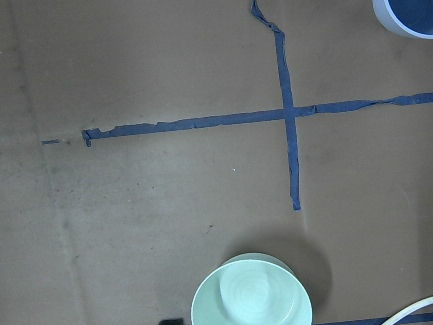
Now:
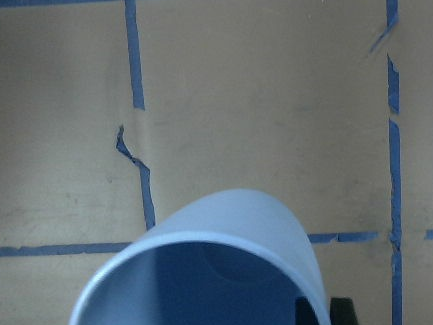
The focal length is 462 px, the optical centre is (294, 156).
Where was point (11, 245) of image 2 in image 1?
[147, 121]
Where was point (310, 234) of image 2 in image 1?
out of view
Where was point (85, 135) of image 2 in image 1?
[219, 1]
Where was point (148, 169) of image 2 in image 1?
[283, 33]
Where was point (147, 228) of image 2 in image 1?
[283, 94]
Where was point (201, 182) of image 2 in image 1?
[336, 43]
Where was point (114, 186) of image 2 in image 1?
[249, 53]
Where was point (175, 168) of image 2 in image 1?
[310, 30]
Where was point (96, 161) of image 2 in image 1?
[231, 28]
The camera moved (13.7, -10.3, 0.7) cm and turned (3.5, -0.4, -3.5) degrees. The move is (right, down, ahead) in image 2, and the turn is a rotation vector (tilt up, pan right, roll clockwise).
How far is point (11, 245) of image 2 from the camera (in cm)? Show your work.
Match in image 1: (147, 121)
Lens distortion: small
Corrected for the turn = (147, 121) rotated by (-3.5, 0.4, 3.5) degrees = (153, 141)
Shift in x = 153 - 11 = 142 px
Pixels from centre = 153 - 294 = -141 px
Depth = (focal length · move right - pixels from centre · move ahead) / shift = (462 · 13.7 - (-141) · 0.7) / 142 = (6329.4 - (-98.7)) / 142 = 6428.1 / 142 = 45.3 cm
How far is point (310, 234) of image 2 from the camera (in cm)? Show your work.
Match in image 1: out of view, so can't triangulate
Depth ≈ 44.9 cm
